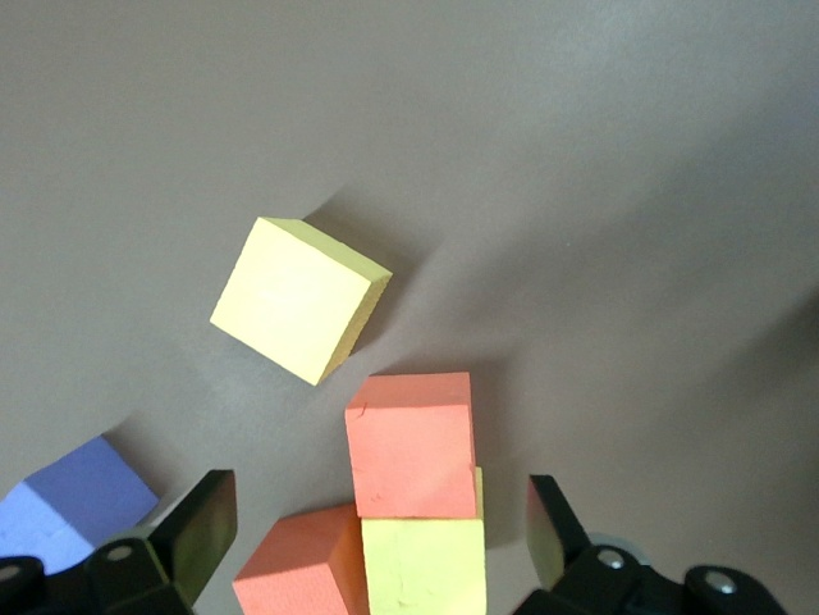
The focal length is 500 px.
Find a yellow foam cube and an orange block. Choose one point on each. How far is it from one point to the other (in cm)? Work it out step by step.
Yellow foam cube: at (425, 564), depth ≈ 26.1 cm
Orange block: at (407, 422), depth ≈ 24.9 cm
Offset in the image plane ≈ 7.9 cm
Depth offset = 26.1 - 24.9 = 1.2 cm
Straight-line distance = sqrt(offset in the image plane^2 + depth offset^2) = sqrt(7.9^2 + 1.2^2) = 8.0 cm
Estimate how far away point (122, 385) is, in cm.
32.9
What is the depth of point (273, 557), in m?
0.285
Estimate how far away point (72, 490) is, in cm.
29.6
